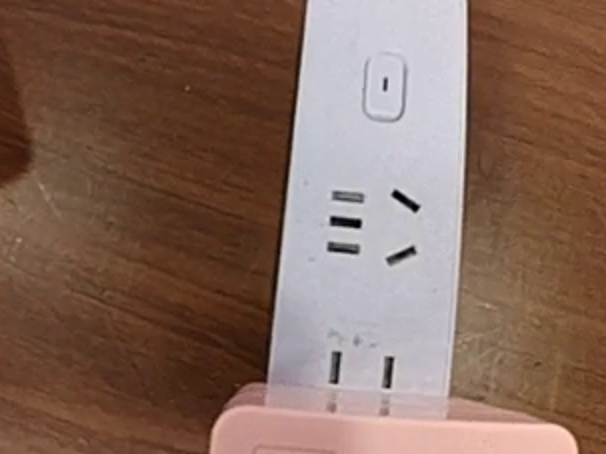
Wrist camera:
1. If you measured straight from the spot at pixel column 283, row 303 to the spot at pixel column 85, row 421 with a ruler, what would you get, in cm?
The distance is about 7.4 cm.
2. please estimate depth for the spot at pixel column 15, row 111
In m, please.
I'd say 0.207 m.
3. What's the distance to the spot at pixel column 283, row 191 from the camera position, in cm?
About 19.7 cm from the camera.
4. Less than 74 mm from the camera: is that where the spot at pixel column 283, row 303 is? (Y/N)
N.
